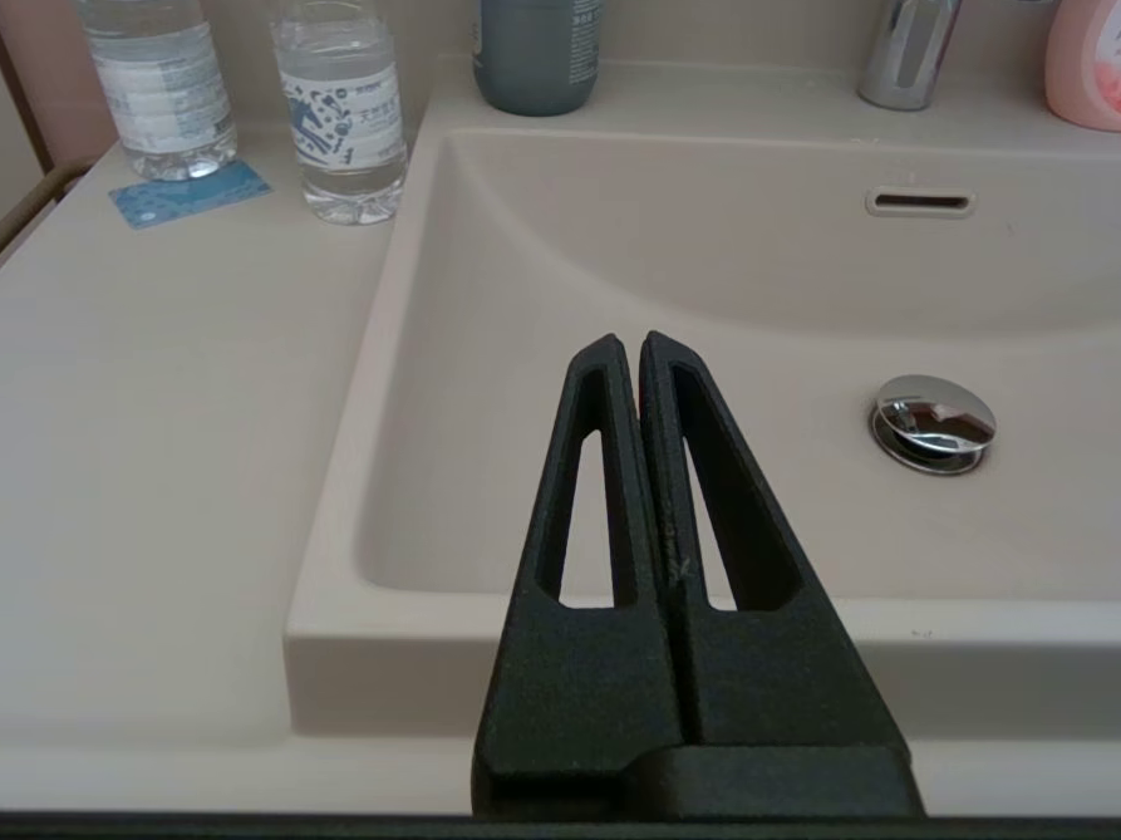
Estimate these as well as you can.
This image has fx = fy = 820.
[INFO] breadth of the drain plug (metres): 0.064
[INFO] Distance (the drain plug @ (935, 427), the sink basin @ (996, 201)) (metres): 0.148
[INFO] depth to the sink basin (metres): 0.484
